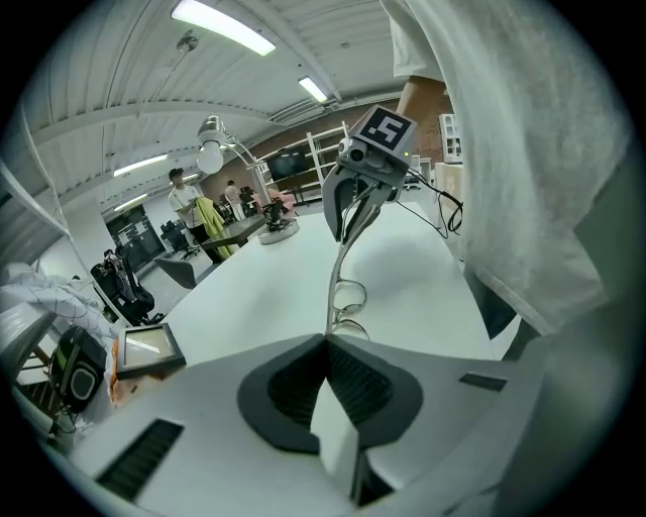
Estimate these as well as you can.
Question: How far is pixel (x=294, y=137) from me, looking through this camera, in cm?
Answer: 388.3 cm

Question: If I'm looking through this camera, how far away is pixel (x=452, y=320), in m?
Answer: 0.138 m

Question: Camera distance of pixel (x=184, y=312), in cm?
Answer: 27.3 cm

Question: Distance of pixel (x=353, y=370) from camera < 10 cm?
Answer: Yes

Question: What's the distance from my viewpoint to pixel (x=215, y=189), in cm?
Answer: 467.5 cm

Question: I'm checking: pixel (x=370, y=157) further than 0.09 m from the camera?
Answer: Yes

